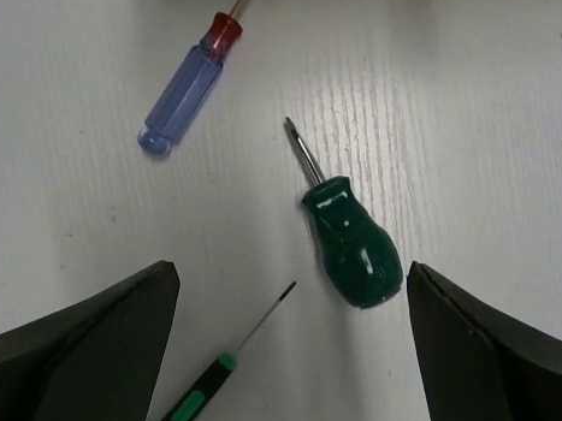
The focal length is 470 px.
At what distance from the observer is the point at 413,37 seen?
0.233 meters

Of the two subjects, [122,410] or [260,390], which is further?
[260,390]

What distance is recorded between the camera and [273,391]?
0.775ft

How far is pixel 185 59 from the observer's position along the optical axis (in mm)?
227

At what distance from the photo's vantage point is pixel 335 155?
234mm

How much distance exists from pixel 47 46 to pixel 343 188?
6.30 inches

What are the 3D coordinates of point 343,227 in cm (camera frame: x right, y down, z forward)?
(2.8, 0.8, 21.0)

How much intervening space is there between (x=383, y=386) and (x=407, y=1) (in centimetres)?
19.4

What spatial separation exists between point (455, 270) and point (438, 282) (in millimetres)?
119

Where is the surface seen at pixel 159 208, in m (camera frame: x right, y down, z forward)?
(-0.060, -0.001, 0.237)

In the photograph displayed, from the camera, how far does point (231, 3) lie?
235 mm

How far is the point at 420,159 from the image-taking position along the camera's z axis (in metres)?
0.233

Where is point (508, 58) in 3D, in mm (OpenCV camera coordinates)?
(115, -77, 232)

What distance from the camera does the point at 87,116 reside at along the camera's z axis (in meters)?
0.237

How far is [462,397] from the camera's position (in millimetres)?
95

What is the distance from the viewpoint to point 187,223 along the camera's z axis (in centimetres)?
23.6

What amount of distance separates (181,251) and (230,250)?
0.96 inches

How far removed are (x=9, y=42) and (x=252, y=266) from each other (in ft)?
0.527

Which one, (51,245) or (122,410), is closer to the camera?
(122,410)

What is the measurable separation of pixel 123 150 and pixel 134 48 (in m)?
0.050

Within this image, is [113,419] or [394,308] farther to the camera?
[394,308]
